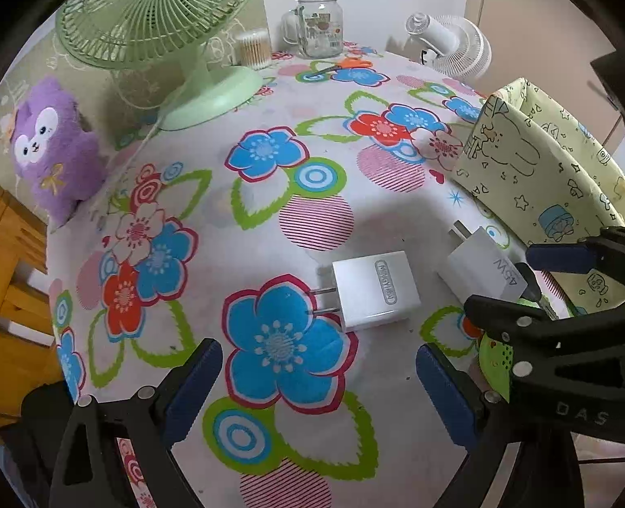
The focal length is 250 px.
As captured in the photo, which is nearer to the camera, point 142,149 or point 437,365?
point 437,365

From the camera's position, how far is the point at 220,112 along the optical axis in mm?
275

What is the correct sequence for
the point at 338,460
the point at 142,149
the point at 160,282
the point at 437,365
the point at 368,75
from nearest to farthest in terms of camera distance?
the point at 437,365
the point at 338,460
the point at 160,282
the point at 142,149
the point at 368,75

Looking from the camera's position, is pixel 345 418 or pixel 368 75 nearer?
pixel 345 418

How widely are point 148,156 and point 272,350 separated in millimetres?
290

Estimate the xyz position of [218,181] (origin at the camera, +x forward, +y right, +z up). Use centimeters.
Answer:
(21.5, -8.8, 6.9)

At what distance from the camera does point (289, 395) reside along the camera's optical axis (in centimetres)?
13.2

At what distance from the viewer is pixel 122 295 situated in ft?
0.558

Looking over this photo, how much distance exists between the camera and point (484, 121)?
0.130 m

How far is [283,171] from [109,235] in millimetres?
201

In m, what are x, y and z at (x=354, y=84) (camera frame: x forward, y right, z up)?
(0.289, 0.057, 0.242)

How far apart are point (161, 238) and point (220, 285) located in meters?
0.082

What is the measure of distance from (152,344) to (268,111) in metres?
0.274

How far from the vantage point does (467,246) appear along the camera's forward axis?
140 millimetres

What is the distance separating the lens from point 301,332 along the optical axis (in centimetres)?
14.9

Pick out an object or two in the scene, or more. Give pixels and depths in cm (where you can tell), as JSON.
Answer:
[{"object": "purple plush toy", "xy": [52, 147]}, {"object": "green desk fan", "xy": [181, 57]}, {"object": "white fan", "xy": [452, 45]}, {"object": "small white charger", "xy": [376, 291], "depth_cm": 13.3}, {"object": "cotton swab tub", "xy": [254, 49]}, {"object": "glass jar", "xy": [319, 25]}]

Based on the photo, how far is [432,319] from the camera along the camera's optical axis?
14.6 centimetres

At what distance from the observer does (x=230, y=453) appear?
4.49 inches
